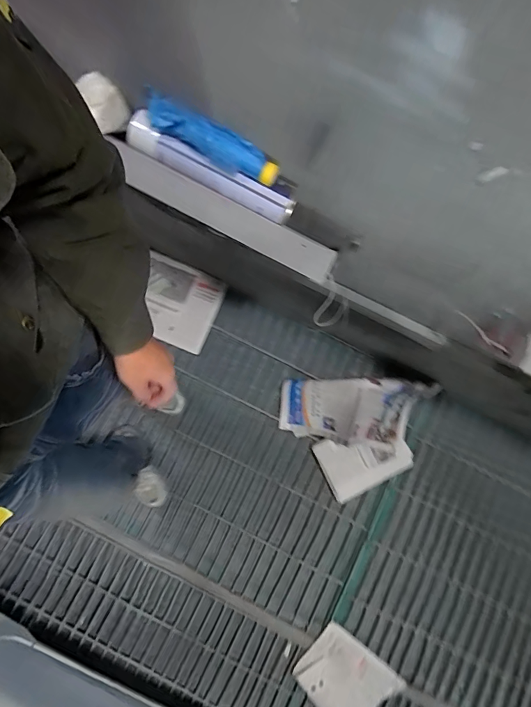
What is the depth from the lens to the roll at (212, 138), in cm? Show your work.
Edges: (146, 105), (277, 177)
Real size parallel to the image plane ≈ 22.9 cm
Size in the image = √((277 - 146)² + (177 - 105)²) = 149 px
Focal length ≈ 410 px
Distance = focal length · real size / size in the image = 410 · 22.9 / 149 = 63.0 cm
